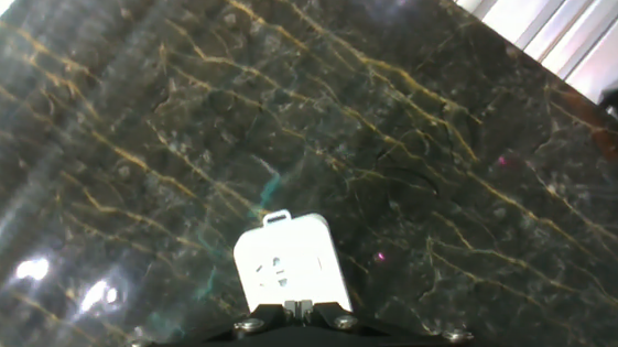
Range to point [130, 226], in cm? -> Somewhere near 39.0 cm.
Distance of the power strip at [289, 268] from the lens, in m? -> The camera is 0.362 m from the power strip at [289, 268].
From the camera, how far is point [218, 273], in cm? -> Close to 39.1 cm.
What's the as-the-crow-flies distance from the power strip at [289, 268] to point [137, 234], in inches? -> Straight line: 4.9 in.
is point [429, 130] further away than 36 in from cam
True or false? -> False.
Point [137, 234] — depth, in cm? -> Somewhere near 39.1 cm.
